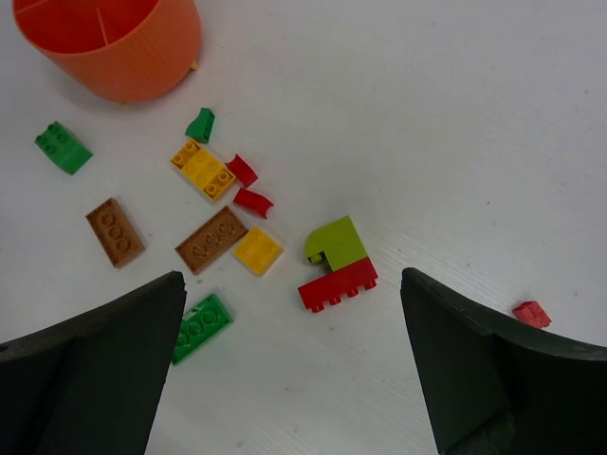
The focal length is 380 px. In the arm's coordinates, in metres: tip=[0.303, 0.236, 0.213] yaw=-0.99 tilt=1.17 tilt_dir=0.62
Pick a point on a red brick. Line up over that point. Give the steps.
Red brick: pixel (339, 284)
Where the gripper would land: (325, 313)
Gap right in the picture ≈ 0.014 m
Gap up in the picture ≈ 0.020 m
Picture right, in the arm's axes = (cos(yaw), sin(yaw)) = (cos(-0.99), sin(-0.99)) = (0.549, -0.836)
Picture up, in the arm's axes = (-sin(yaw), cos(yaw)) = (0.836, 0.549)
Move = gap right × picture right + gap up × picture up = 0.014 × (0.549, -0.836) + 0.020 × (0.836, 0.549) = (0.024, -0.001) m
Target = tip + move = (0.303, 0.236) + (0.024, -0.001) = (0.327, 0.235) m
Distance to move = √(0.024² + (-0.001)²) = 0.024 m
Lined up already (within 0.02 m)? 0.024 ≥ 0.02, so no
